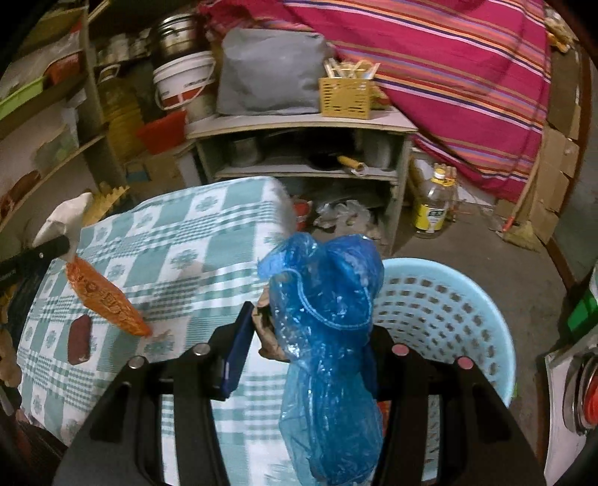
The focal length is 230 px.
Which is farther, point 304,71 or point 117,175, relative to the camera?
point 117,175

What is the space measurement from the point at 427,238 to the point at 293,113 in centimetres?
83.8

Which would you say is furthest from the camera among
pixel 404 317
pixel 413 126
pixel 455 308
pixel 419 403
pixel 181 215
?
pixel 413 126

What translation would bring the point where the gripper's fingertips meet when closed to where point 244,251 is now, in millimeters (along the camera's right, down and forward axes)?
(-82, -27, 205)

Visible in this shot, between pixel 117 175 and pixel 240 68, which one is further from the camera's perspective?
pixel 117 175

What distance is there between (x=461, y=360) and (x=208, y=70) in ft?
3.847

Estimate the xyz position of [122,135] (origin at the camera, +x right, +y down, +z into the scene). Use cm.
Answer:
(-78.7, -48.5, 70.7)

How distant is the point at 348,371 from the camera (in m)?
0.075

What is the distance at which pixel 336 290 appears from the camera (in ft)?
0.273

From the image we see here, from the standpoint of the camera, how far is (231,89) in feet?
2.530

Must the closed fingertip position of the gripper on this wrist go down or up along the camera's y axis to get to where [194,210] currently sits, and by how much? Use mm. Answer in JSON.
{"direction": "up", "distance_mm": 110}

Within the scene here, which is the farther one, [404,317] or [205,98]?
[205,98]

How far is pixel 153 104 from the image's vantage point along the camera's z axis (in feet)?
2.741

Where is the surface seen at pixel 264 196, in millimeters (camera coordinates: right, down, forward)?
(-70, -95, 441)

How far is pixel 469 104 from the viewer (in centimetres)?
69.7

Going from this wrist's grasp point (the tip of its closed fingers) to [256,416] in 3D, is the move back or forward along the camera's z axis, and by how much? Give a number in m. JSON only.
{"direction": "forward", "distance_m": 0.040}

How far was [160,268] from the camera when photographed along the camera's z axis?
0.330 metres

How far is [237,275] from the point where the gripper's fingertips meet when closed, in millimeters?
194

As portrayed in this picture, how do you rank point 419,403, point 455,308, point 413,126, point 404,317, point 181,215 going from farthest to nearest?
1. point 413,126
2. point 181,215
3. point 404,317
4. point 455,308
5. point 419,403

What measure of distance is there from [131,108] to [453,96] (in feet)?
4.860

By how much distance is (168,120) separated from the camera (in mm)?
676

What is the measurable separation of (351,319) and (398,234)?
107.9 centimetres

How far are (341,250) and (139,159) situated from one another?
0.990 metres

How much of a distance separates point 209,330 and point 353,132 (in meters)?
0.876

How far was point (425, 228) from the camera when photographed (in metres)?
0.981

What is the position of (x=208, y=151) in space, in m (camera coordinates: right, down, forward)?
(-0.365, -0.371, 0.812)

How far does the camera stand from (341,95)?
0.594 metres
